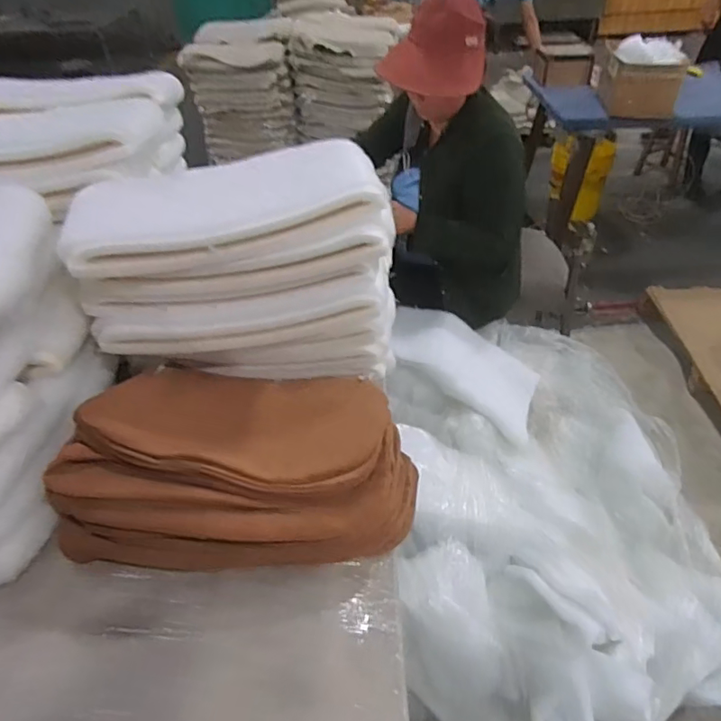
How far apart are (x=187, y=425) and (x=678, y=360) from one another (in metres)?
1.902

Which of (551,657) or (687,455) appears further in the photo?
(687,455)

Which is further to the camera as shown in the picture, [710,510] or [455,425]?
[710,510]

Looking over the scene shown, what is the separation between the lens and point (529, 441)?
4.832 ft

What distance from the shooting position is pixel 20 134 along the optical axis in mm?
1175

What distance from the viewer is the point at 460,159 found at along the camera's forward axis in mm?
1448

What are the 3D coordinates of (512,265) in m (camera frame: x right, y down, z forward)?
(0.462, -0.288, 1.629)

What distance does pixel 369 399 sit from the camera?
83.5 centimetres

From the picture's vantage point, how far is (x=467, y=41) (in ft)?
4.087

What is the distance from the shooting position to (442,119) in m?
1.425

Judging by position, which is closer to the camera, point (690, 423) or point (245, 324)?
point (245, 324)

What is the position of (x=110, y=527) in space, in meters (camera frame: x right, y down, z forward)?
(-0.326, 0.219, 0.723)

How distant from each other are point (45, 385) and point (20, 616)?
12.97 inches

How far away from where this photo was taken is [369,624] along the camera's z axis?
0.696m

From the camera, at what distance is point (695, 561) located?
1.197m

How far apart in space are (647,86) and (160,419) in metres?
2.124

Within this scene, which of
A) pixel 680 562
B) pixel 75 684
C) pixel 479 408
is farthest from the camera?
pixel 479 408

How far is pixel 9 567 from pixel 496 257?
4.421ft

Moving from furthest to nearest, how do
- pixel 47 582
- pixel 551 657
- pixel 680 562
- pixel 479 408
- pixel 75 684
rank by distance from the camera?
1. pixel 479 408
2. pixel 680 562
3. pixel 551 657
4. pixel 47 582
5. pixel 75 684

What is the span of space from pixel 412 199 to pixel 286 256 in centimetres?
84.6

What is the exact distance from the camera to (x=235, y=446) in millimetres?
796

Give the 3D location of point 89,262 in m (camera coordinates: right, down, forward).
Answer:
(-0.369, -0.133, 0.767)

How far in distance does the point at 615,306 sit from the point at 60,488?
2.226 meters
